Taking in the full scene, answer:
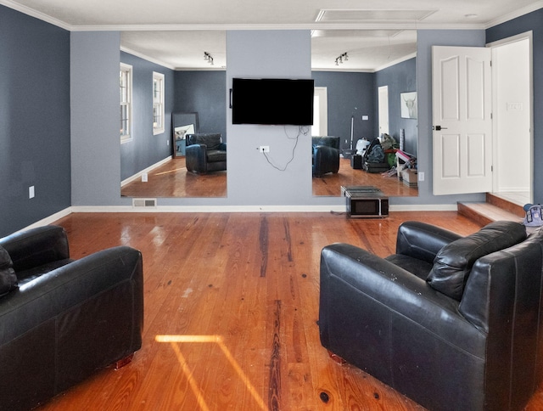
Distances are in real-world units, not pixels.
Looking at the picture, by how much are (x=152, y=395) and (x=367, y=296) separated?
104 cm

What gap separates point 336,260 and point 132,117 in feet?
23.0

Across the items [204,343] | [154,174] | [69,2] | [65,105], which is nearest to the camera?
[204,343]

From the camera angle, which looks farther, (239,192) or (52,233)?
(239,192)

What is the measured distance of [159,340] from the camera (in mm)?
2814

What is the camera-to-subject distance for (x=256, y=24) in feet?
21.4

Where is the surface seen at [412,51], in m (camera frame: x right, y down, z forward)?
(1.88, -2.05, 6.80)

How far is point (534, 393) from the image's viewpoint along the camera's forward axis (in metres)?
2.20

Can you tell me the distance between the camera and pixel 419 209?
6977mm

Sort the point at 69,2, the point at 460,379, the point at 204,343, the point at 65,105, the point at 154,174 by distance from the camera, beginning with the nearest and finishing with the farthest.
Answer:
the point at 460,379 < the point at 204,343 < the point at 69,2 < the point at 65,105 < the point at 154,174

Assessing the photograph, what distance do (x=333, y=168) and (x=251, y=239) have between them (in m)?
2.32

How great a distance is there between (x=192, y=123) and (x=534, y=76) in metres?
6.42

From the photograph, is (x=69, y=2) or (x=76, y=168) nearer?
(x=69, y=2)

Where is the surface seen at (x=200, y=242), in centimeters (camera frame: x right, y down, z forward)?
(-72, 38, 520)

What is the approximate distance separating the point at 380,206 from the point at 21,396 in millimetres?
5129

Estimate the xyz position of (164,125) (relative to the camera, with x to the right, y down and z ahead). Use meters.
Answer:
(-2.14, -1.60, 10.16)

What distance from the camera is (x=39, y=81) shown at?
5.86 meters

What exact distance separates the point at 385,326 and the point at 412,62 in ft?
18.0

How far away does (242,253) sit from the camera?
15.6ft

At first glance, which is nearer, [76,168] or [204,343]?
[204,343]

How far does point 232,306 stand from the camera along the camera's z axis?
3.37 metres

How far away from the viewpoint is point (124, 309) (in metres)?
2.36

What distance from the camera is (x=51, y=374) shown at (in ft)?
6.69
